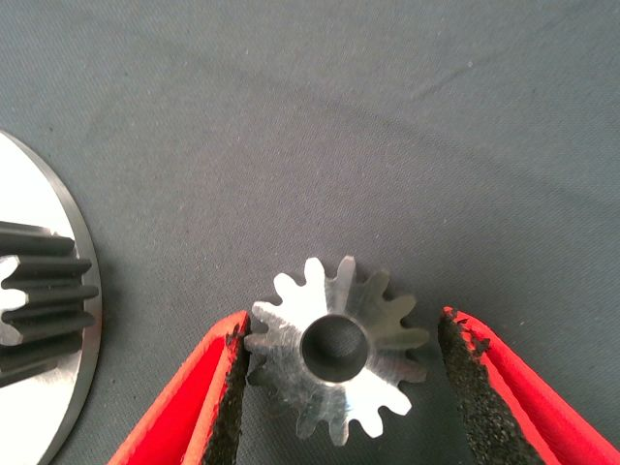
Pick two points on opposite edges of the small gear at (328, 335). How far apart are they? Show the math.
Physical size ≈ 4.2 cm
Opposite edges: (276, 276), (396, 413)
Size in the image = √((396 - 276)² + (413 - 276)²) = 182 px
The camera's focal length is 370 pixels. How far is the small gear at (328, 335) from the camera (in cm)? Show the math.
Distance from the camera = focal length · physical size / size in the image = 370 · 4.2 / 182 = 8.5 cm
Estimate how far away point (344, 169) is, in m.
0.111
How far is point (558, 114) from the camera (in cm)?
10.8
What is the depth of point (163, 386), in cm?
10.9
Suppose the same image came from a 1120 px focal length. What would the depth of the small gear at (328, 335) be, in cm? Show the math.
Distance from the camera = focal length · physical size / size in the image = 1120 · 4.2 / 182 = 25.8 cm
